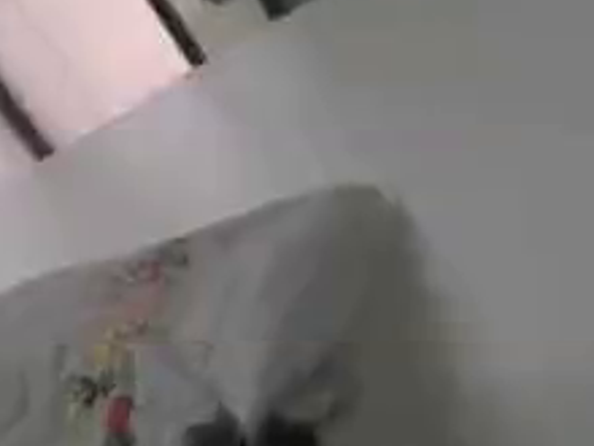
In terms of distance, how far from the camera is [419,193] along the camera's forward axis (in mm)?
338

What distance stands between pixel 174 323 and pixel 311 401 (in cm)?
9.1

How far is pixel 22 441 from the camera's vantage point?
0.35 meters

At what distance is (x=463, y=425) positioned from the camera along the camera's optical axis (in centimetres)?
23.6

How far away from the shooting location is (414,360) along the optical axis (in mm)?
267

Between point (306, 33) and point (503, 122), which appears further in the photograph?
point (306, 33)

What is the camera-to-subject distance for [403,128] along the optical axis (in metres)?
0.39

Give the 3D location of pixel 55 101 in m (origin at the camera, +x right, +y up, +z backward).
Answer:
(-0.531, 0.265, -1.934)

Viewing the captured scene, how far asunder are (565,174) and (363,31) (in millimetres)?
232

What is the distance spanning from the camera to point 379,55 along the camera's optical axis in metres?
0.47

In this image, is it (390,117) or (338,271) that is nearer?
(338,271)

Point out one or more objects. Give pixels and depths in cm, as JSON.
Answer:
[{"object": "shirt", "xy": [71, 371], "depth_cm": 37.1}]

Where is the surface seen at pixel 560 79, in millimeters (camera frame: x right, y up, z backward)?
(99, 54, -347)

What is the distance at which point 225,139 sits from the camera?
49.4cm

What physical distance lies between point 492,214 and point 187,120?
0.957ft

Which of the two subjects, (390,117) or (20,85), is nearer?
(390,117)

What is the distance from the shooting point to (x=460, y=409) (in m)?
0.24

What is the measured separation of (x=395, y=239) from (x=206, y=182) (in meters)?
0.16
